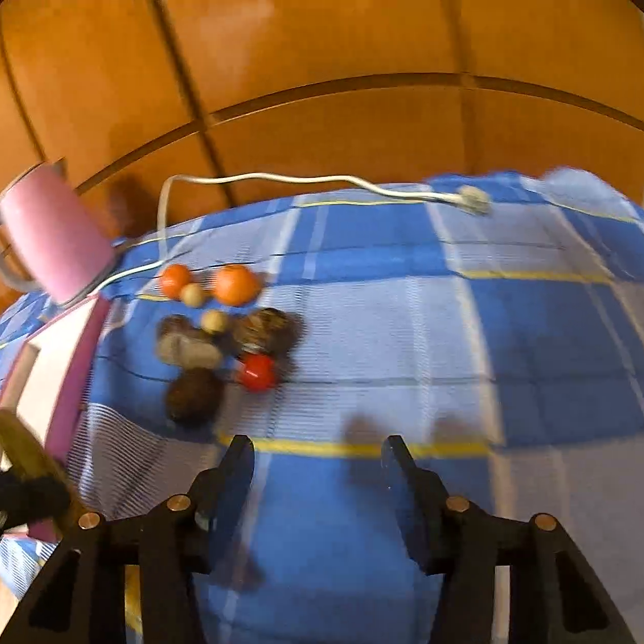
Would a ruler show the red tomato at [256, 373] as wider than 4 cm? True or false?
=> False.
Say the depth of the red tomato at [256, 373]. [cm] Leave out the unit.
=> 20.3
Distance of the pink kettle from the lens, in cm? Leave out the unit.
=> 32.8
